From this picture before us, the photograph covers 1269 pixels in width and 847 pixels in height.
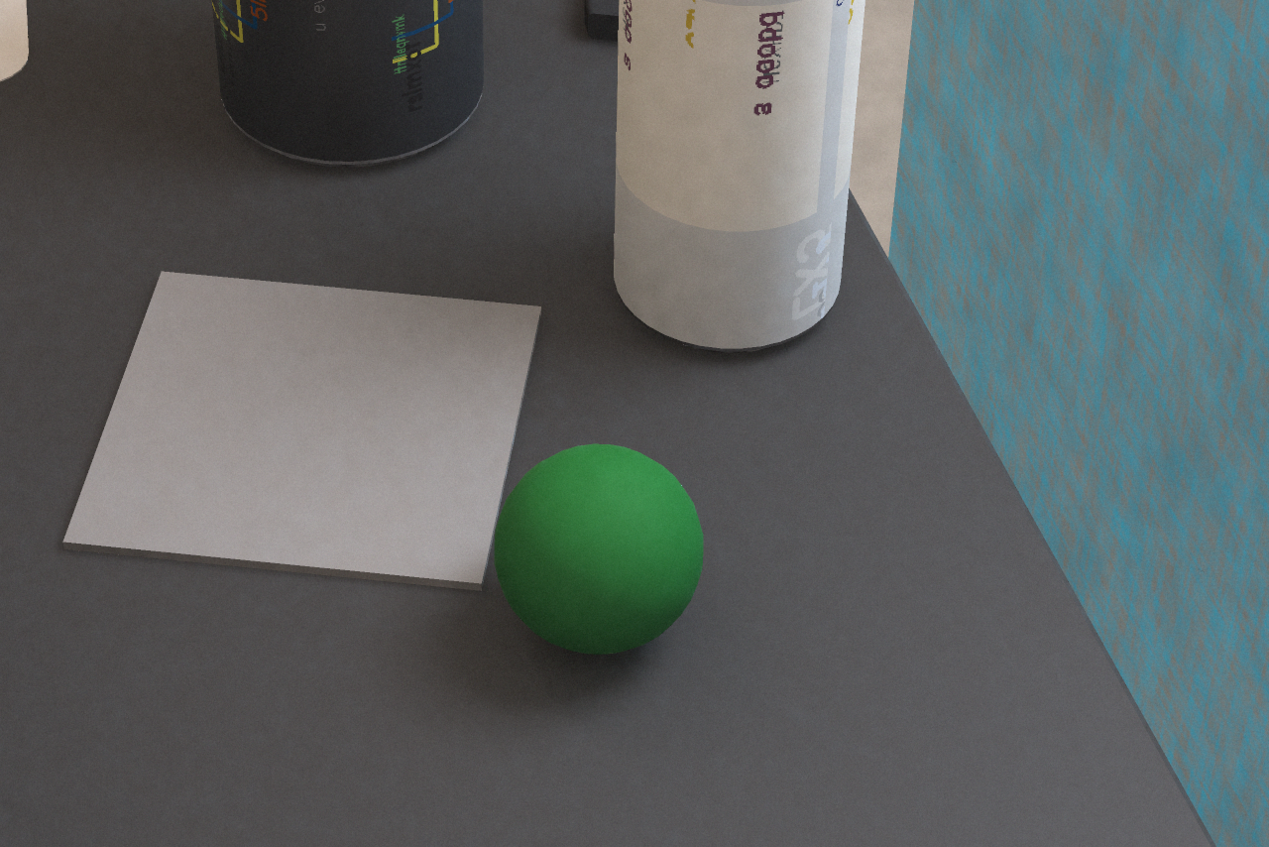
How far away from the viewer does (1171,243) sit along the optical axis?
1.426 m

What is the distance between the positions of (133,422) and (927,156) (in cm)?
112.1

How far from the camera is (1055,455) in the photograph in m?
1.626

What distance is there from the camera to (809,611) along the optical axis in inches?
24.74

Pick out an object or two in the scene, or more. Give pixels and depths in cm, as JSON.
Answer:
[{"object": "ball", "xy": [598, 548], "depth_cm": 58.9}]

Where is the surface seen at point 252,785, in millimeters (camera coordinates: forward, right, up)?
(591, -75, -71)

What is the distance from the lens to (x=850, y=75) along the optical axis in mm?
647

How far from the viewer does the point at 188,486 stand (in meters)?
0.649

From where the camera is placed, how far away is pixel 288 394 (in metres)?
0.671

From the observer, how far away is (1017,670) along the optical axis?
2.025 feet

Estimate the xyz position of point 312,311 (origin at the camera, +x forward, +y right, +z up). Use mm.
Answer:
(692, -74, 26)

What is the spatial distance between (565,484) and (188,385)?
0.387 feet

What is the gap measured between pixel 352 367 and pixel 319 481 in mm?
37

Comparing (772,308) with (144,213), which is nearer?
(772,308)

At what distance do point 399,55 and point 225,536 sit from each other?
13.7 cm

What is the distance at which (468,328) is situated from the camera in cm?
68.9

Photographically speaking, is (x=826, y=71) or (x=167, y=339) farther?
(x=167, y=339)

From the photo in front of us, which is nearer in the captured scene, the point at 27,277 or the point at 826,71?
the point at 826,71
